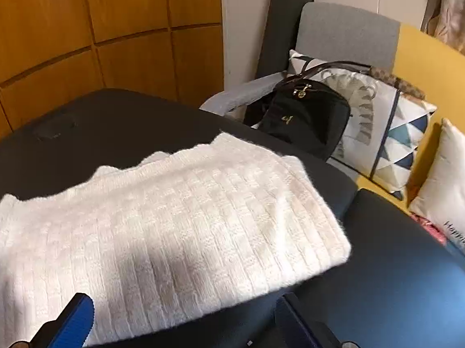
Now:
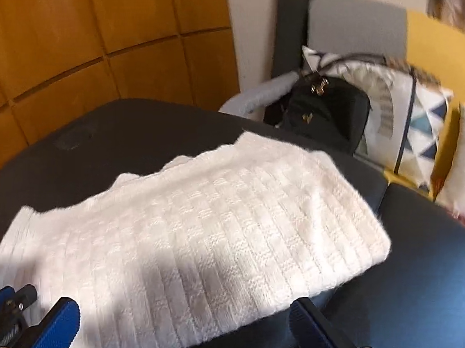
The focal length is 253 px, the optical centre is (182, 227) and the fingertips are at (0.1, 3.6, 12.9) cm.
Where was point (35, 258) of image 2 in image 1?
[17, 246]
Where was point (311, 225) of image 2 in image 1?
[274, 226]
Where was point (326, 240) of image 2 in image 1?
[288, 240]
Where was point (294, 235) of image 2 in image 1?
[258, 234]
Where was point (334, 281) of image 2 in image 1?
[293, 279]
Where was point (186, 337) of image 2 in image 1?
[155, 322]
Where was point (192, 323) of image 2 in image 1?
[161, 309]
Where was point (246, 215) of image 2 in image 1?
[214, 214]
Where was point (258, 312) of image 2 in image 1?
[220, 302]
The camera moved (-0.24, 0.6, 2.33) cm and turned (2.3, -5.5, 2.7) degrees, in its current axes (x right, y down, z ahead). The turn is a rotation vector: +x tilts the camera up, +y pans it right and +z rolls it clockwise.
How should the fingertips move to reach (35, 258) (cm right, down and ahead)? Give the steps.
Same point in image 1: (17, 246)
Lens distortion: too large to triangulate
Depth ≈ 27.4 cm
Right of the camera ≈ -18.4 cm
Down from the camera ≈ 3.9 cm
Offset = (right, down, depth) − fingertips = (-18.4, 3.9, 27.4) − (0.1, 3.6, 12.9) = (-18.5, 0.3, 14.5) cm
Between the fingers? no
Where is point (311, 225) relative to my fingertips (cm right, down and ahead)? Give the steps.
Same point in image 1: (274, 226)
Lens distortion: too large to triangulate
Depth ≈ 22.4 cm
Right of the camera ≈ 12.5 cm
Down from the camera ≈ -0.2 cm
Offset = (right, down, depth) − fingertips = (12.5, -0.2, 22.4) − (0.1, 3.6, 12.9) = (12.4, -3.8, 9.5) cm
Between the fingers? no
